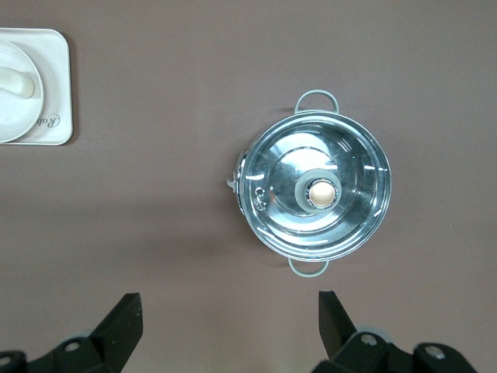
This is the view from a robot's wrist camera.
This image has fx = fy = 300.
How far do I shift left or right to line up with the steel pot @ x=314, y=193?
4.1 inches right
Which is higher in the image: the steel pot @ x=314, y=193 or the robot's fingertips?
the steel pot @ x=314, y=193
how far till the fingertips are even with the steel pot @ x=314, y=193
roughly 10.3 inches
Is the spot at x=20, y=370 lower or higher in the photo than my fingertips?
lower
